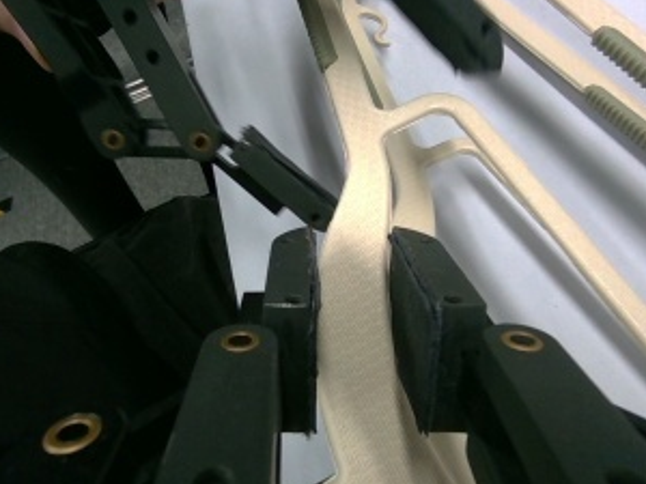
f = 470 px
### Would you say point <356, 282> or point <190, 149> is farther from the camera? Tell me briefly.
Point <190, 149>, by depth.

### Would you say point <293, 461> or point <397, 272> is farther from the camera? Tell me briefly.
Point <293, 461>, by depth.

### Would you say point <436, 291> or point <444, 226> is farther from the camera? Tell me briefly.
Point <444, 226>, by depth.

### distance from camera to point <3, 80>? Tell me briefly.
I'd say 311 millimetres.

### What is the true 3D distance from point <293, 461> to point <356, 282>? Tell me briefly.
About 60 millimetres.

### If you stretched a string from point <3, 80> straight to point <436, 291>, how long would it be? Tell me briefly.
That's roughly 355 millimetres.

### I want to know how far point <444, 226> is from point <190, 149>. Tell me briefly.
They're about 88 millimetres apart.

